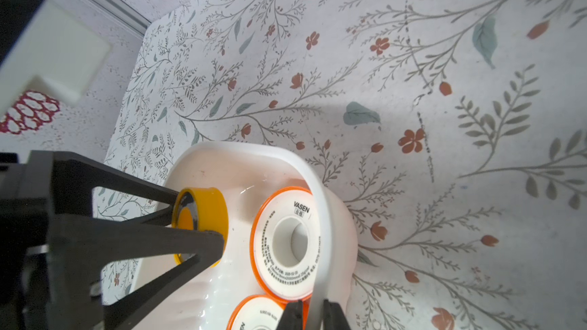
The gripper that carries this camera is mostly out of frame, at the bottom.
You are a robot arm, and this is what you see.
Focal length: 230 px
Q1. Side of the roll at x=200, y=213 with respect to the end effector: left or right? Answer in JSON.
A1. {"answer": "left"}

Q2. How far past the fingertips, in the pointing direction, is the roll at x=200, y=213 in inches? Answer in JSON.
A2. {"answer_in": 2.5}

